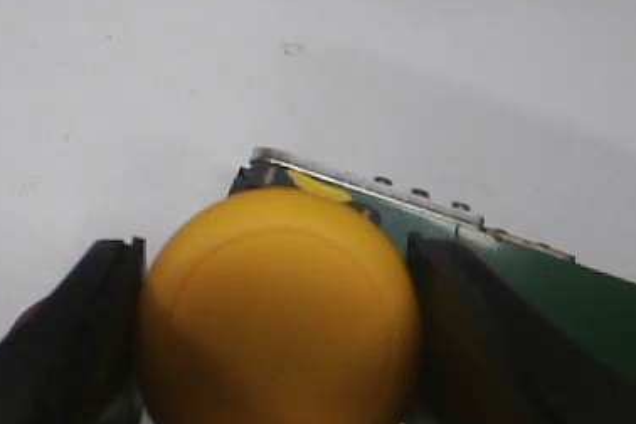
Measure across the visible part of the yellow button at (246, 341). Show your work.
Real size ≈ 3.7 cm
Endpoints: (138, 341), (418, 341)
Size in the image = 418 - 138 = 280 px
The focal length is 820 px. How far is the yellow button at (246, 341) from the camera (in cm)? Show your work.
Distance from the camera = focal length * real size / size in the image = 820 * 3.7 / 280 = 10.8 cm
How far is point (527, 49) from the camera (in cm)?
37.1
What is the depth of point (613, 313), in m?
0.268
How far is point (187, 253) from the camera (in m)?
0.109
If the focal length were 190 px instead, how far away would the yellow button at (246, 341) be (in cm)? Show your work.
Distance from the camera = focal length * real size / size in the image = 190 * 3.7 / 280 = 2.5 cm
